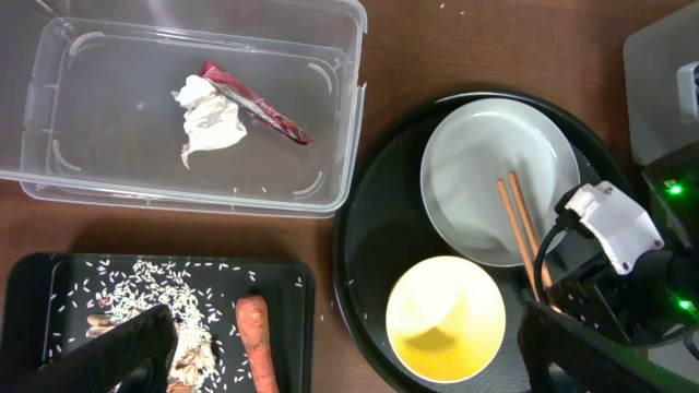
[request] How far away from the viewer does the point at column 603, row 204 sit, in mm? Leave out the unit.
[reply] 300
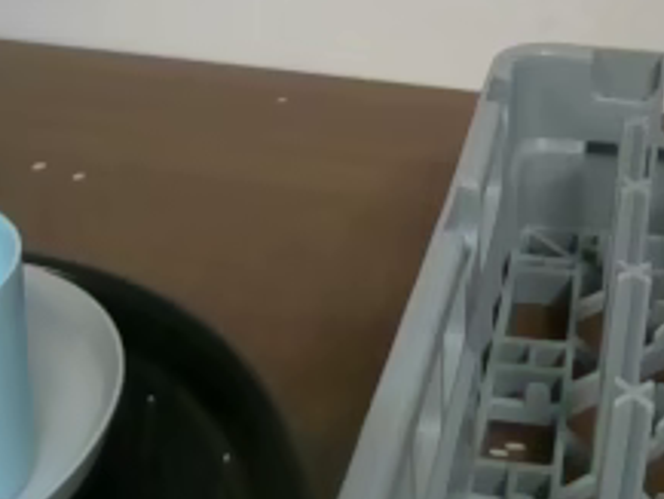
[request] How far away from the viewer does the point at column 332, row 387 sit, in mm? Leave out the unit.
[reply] 392
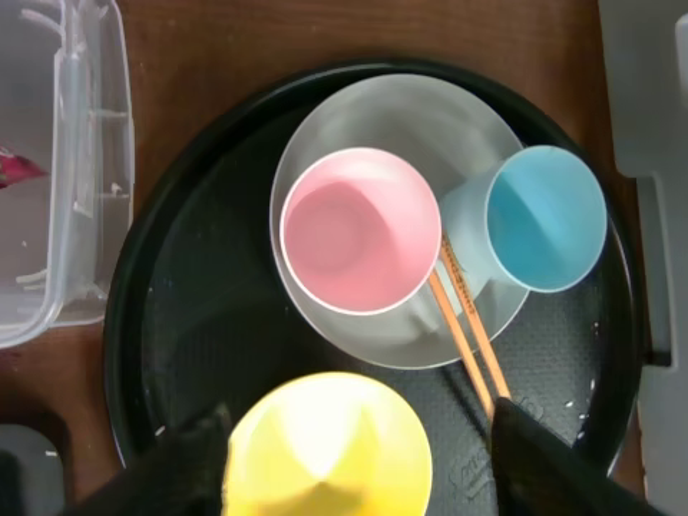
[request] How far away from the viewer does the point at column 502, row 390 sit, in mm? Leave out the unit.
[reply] 302
